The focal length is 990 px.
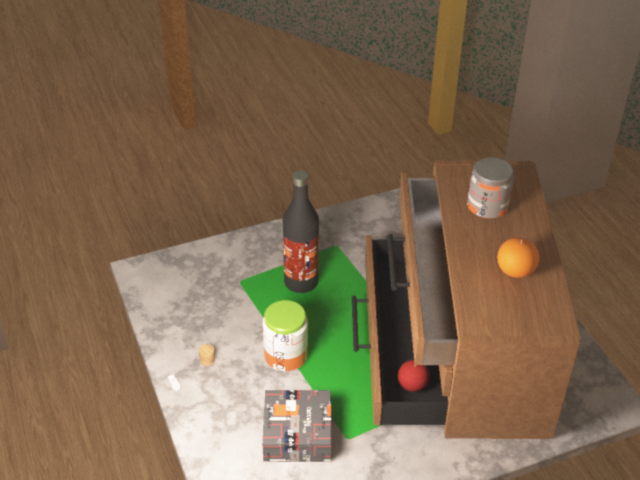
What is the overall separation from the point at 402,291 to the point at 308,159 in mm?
1949

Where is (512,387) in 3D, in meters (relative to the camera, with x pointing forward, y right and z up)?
(1.790, 0.347, -0.266)

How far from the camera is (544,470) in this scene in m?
2.954

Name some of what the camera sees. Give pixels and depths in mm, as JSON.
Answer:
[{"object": "jar", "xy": [285, 335], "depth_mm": 1937}, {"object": "cylinder", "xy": [206, 354], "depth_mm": 2002}]

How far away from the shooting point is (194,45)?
15.331ft

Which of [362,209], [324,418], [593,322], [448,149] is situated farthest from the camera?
[448,149]

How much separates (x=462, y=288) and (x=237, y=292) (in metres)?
0.578

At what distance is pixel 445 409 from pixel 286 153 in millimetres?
2333

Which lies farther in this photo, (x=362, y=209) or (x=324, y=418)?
(x=362, y=209)

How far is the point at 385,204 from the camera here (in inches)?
94.33

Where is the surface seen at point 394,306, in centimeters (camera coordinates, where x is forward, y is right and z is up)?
(212.5, 15.9, -14.2)

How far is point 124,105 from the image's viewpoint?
169.73 inches

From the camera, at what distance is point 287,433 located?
72.08 inches

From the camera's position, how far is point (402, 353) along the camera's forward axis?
2028 millimetres

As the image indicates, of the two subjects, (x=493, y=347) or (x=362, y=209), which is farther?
(x=362, y=209)

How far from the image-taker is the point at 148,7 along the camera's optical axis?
492.8 cm

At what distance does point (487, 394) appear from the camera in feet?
5.916

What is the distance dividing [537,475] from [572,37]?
1448mm
